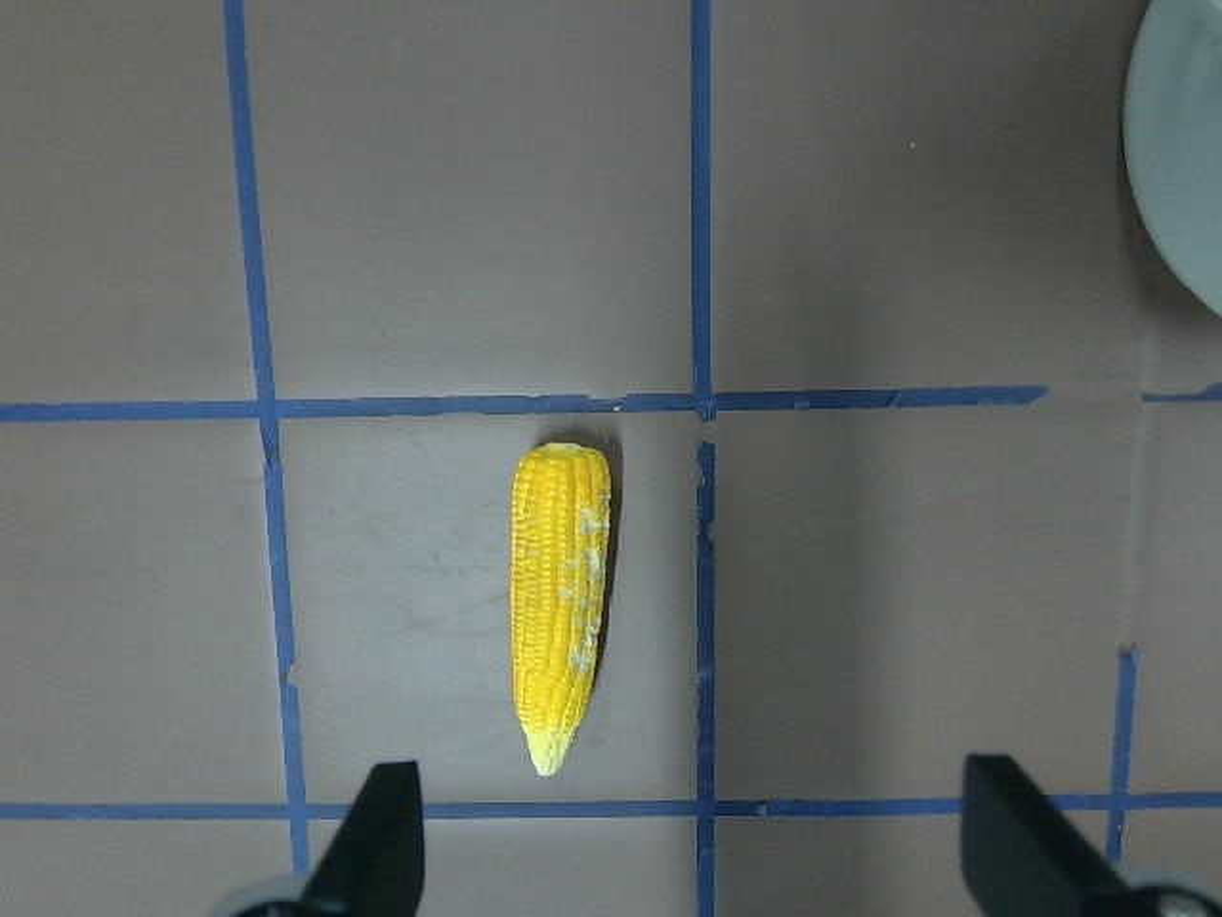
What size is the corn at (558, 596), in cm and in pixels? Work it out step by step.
Physical size: about 18.1 cm
Opposite edges: (554, 773), (563, 444)
Size in pixels = sqrt((563 - 554)^2 + (773 - 444)^2) = 329 px
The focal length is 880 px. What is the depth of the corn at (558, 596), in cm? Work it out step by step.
Distance from the camera = focal length * physical size / size in pixels = 880 * 18.1 / 329 = 48.4 cm
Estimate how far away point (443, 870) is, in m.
0.53
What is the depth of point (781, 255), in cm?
46.5
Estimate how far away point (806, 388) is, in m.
0.48
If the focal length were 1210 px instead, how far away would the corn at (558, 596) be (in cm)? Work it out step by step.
Distance from the camera = focal length * physical size / size in pixels = 1210 * 18.1 / 329 = 66.6 cm
